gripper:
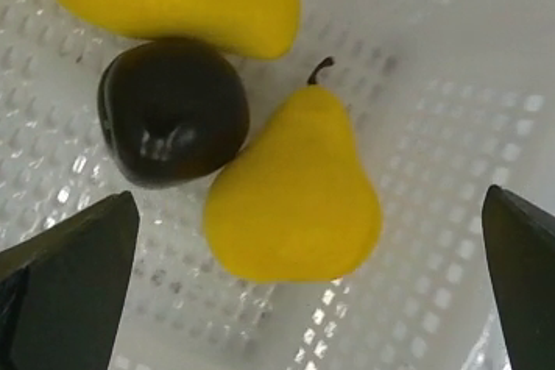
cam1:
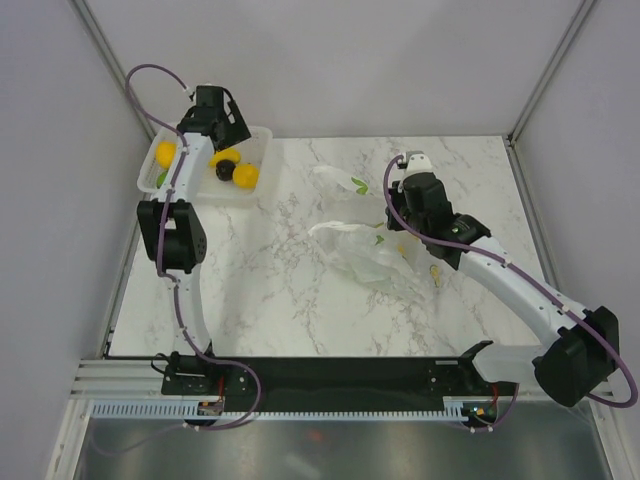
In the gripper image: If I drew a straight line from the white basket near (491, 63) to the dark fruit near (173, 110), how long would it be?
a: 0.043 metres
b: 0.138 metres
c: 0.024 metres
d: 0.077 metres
b
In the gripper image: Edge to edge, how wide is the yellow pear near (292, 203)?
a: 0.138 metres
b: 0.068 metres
b
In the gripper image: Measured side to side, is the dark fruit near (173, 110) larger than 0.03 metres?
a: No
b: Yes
b
